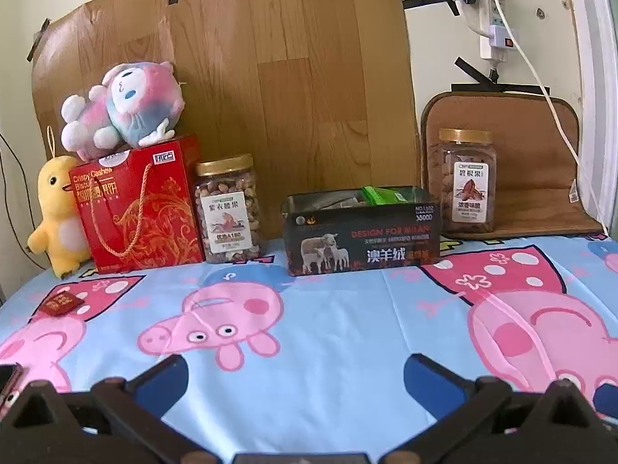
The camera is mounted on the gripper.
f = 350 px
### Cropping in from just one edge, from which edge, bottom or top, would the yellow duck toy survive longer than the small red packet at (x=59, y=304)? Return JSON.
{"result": "bottom"}

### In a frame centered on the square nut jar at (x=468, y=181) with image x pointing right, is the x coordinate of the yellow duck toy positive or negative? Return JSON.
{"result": "negative"}

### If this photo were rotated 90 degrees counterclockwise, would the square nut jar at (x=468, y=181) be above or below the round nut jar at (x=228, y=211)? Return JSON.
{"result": "above"}

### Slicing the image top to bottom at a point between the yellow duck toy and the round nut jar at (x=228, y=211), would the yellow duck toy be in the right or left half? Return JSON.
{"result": "left"}

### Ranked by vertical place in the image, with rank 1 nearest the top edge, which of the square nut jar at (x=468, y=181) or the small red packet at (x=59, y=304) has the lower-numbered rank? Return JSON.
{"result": "the square nut jar"}

